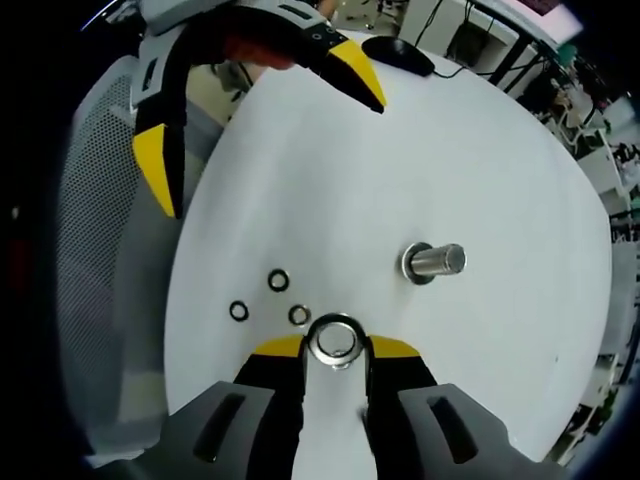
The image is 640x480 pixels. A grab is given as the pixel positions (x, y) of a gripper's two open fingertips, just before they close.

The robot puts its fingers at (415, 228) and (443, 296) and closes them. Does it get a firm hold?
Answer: Yes

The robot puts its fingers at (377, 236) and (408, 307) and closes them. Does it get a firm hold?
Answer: No

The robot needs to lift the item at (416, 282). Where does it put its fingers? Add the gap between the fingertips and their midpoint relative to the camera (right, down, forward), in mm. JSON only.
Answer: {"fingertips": [[428, 299], [432, 224]], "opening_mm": 55, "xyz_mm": [76, 12, 139]}

